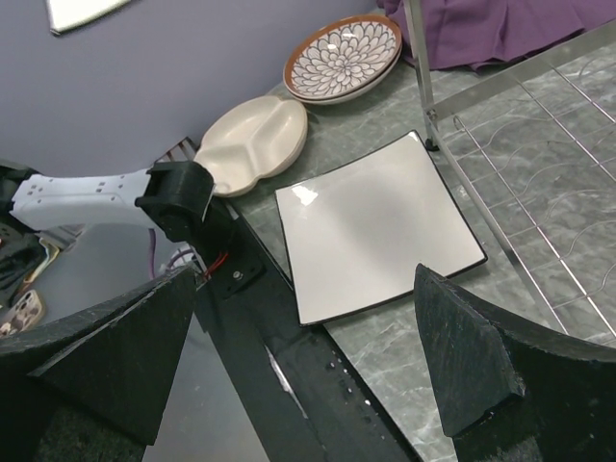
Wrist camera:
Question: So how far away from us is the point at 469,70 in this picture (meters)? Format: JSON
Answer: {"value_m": 0.562}

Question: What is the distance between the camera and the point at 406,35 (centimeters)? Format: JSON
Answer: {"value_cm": 59.6}

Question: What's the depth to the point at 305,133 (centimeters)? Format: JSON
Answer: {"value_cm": 57.8}

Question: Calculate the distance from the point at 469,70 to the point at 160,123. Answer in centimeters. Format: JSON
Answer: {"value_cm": 54.7}

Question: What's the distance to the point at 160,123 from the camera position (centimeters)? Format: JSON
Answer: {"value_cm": 71.3}

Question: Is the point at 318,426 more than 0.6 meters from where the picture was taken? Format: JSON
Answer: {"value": false}

